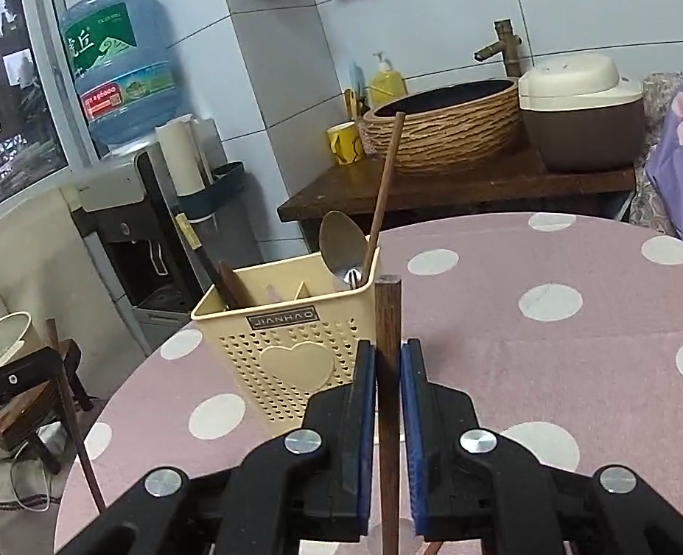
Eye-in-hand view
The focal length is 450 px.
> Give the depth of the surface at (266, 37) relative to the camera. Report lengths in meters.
1.034
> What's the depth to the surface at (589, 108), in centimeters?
61.8
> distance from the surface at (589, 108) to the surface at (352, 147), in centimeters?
72.6
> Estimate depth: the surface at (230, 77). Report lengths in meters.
1.014
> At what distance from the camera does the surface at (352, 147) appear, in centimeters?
123.5
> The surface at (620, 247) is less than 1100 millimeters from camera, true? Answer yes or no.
Yes
